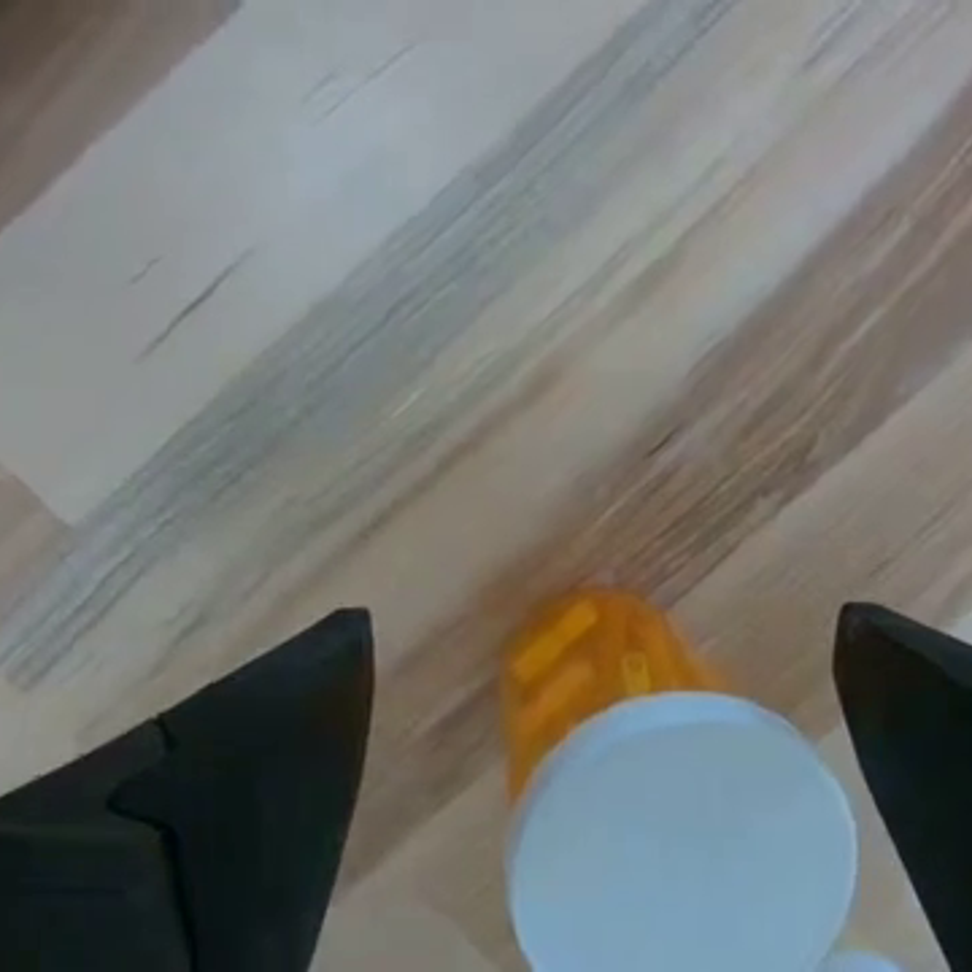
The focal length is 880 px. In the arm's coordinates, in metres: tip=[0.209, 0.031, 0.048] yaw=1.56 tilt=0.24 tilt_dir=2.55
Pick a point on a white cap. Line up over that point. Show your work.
White cap: pixel (681, 862)
Spot straight below the gripper: (539, 551)
Offset right in the image ≈ 0.008 m
Offset up in the image ≈ -0.025 m
Image right, in the arm's axes = (cos(yaw), sin(yaw)) = (cos(1.56), sin(1.56)) = (0.011, 1.000)
Image up, in the arm's axes = (-sin(yaw), cos(yaw)) = (-1.000, 0.011)
Move = offset right × image right + offset up × image up = 0.008 × (0.011, 1.000) + (-0.025) × (-1.000, 0.011) = (0.025, 0.008) m
New position = tip + move = (0.209, 0.031) + (0.025, 0.008) = (0.234, 0.039) m
Length of the move = √(0.025² + 0.008²) = 0.026 m
Lined up to begin with (within 0.02 m)? 0.026 ≥ 0.02, so no
